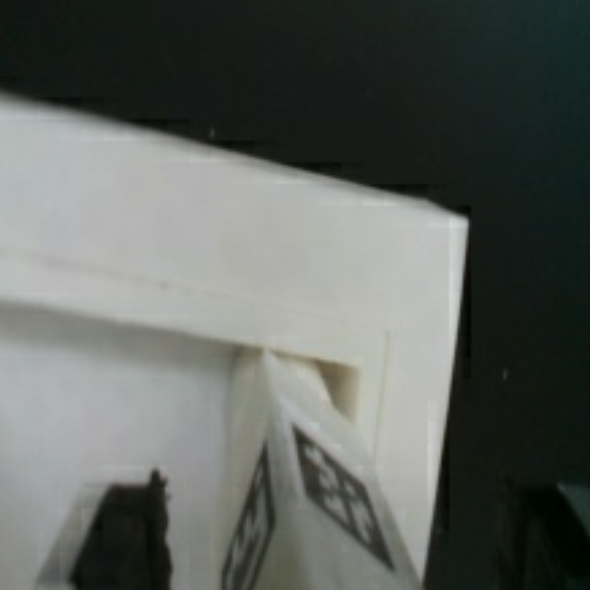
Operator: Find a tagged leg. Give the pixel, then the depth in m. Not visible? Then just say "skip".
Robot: (326, 491), 0.084 m
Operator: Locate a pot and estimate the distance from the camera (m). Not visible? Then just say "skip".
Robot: skip
